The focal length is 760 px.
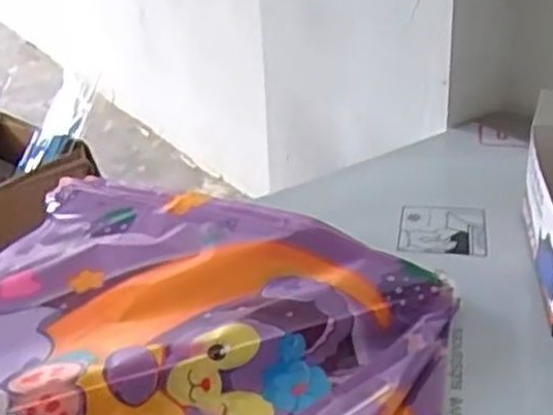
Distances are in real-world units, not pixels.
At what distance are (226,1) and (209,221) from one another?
0.990m

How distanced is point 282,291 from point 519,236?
257 millimetres

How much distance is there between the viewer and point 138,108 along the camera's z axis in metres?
2.133

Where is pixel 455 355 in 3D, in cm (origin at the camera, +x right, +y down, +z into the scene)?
(15.0, 12.4, 63.2)

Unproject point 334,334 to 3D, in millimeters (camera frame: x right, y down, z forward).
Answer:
(49, 107, 637)

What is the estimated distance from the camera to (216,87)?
177.8 centimetres

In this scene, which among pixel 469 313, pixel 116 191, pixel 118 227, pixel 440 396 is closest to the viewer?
pixel 440 396

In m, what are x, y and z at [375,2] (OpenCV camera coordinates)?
(0.169, -0.351, 1.293)

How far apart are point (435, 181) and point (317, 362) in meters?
0.325

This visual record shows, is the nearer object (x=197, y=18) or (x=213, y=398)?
(x=213, y=398)

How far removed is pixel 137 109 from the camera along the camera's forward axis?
7.044ft

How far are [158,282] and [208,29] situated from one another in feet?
3.724

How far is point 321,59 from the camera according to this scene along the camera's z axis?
1.479 m

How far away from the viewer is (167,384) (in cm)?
60.1

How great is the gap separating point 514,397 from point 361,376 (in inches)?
4.99

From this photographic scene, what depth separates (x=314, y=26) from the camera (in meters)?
1.477

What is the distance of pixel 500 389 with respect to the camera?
61.4cm

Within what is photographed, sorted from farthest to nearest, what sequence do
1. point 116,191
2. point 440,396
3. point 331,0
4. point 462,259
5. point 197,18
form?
point 197,18
point 331,0
point 116,191
point 462,259
point 440,396

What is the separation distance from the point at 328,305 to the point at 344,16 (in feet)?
2.827

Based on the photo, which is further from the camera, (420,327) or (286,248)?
(286,248)

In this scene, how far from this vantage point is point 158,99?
6.610ft

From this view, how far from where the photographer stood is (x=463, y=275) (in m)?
0.733
